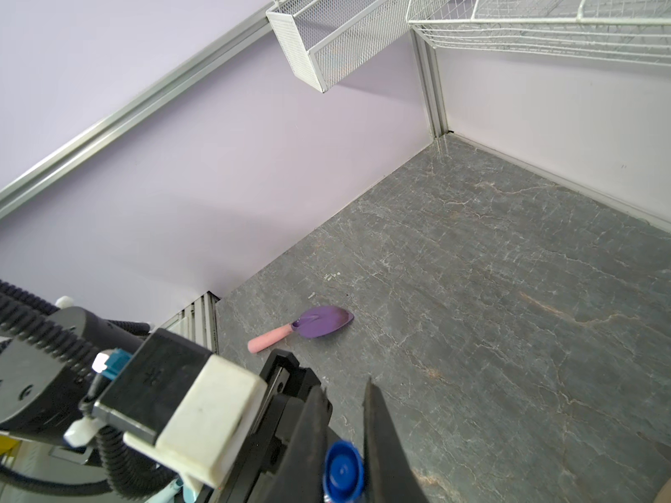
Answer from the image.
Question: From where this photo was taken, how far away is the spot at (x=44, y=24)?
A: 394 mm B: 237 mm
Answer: A

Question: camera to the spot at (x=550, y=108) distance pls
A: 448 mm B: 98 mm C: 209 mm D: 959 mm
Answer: A

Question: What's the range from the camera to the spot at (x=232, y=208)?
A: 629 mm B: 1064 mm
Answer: A

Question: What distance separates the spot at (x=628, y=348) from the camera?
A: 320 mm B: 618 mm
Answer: A

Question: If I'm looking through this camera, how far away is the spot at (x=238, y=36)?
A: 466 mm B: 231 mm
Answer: A

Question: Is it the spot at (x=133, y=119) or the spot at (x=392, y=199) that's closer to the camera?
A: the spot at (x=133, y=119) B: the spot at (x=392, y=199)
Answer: A

